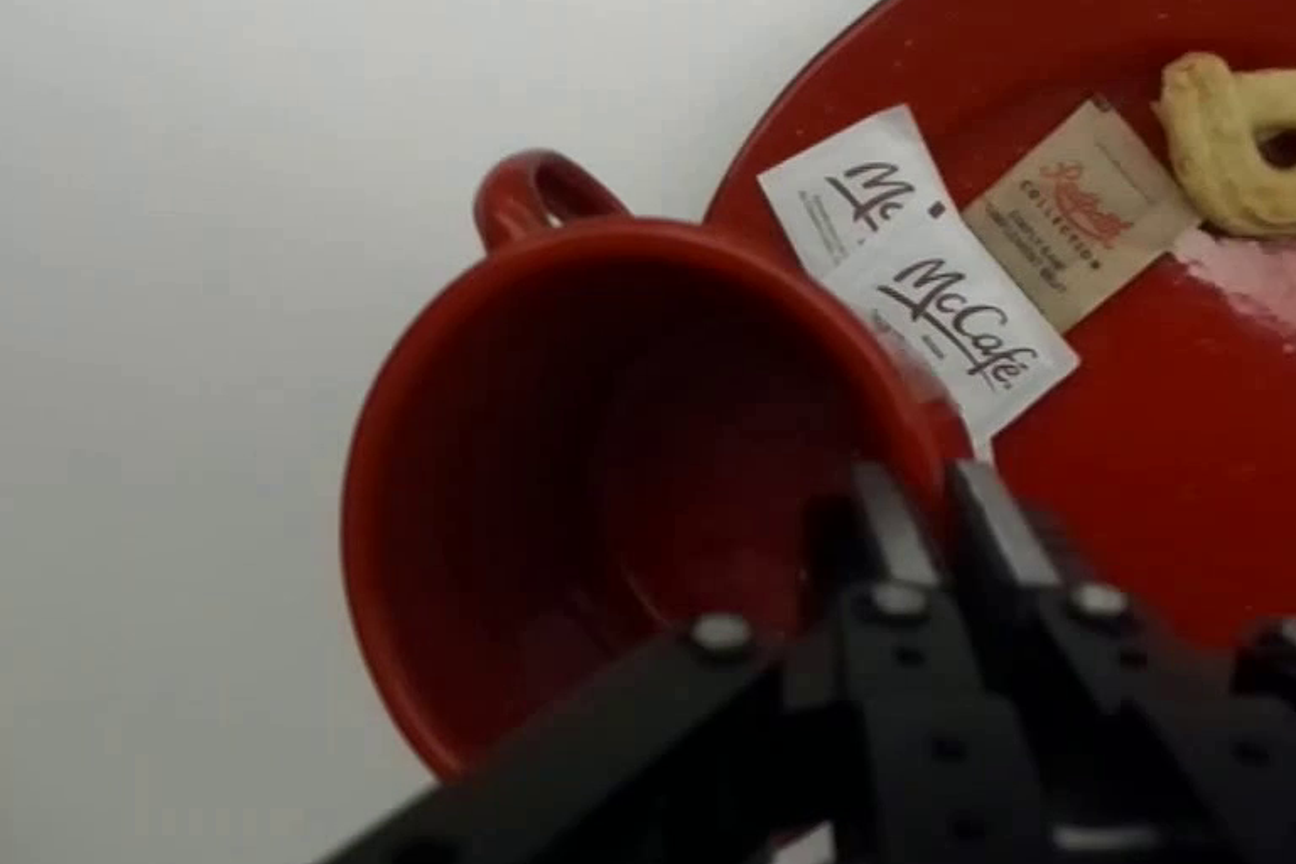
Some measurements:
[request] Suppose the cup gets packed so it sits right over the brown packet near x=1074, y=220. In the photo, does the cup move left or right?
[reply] right
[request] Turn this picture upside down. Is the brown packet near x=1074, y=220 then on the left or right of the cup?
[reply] left
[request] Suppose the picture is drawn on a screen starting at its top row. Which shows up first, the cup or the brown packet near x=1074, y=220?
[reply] the brown packet
